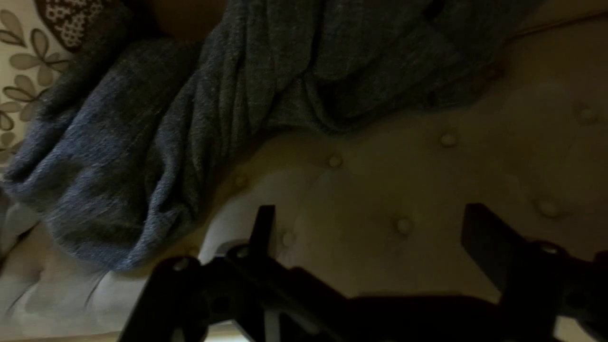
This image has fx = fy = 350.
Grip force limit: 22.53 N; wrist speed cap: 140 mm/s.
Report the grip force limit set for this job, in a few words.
22.53 N
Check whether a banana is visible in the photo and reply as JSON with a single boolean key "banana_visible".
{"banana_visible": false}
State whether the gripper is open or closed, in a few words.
The gripper is open.
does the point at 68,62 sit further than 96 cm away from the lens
no
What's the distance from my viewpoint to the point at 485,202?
approximately 39.2 cm
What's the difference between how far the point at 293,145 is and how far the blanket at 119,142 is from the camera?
approximately 7.6 cm
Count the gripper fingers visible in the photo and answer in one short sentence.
There are two gripper fingers visible.
